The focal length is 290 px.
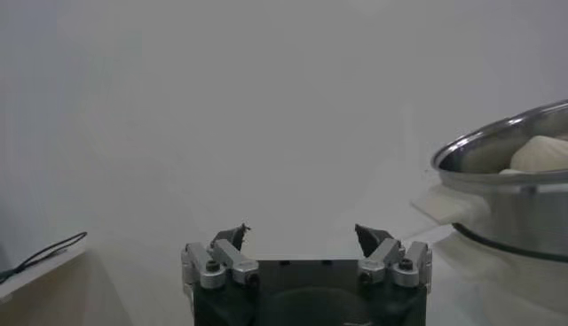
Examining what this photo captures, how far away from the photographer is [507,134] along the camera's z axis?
39.6cm

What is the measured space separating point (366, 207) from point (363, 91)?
254 millimetres

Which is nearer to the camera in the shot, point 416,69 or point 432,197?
point 432,197

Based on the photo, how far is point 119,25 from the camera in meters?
0.59

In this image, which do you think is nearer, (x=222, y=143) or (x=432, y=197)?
(x=432, y=197)

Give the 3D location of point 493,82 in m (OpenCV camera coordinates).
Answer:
(0.449, -0.176, 0.626)

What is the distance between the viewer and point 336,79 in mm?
613

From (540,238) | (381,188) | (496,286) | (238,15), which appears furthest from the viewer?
(381,188)

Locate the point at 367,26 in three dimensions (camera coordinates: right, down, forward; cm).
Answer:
(17.1, -28.6, 60.1)

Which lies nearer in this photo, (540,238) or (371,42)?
(540,238)

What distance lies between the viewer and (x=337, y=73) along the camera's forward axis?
612mm

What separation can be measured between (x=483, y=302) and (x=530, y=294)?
174 mm

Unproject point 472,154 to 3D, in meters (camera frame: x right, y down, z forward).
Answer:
(0.255, -0.013, 0.394)

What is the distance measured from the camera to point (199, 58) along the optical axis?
0.60 metres

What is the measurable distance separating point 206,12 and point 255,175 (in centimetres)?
34.9

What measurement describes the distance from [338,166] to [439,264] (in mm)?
266

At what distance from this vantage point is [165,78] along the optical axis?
60.0 cm

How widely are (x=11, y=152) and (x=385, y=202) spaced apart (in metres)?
0.81

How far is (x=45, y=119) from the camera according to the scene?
602mm

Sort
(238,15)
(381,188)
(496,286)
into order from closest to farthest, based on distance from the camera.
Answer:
1. (496,286)
2. (238,15)
3. (381,188)

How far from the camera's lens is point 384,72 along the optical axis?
24.21 inches

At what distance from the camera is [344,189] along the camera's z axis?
2.114 ft

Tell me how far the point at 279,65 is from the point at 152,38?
26.4 centimetres
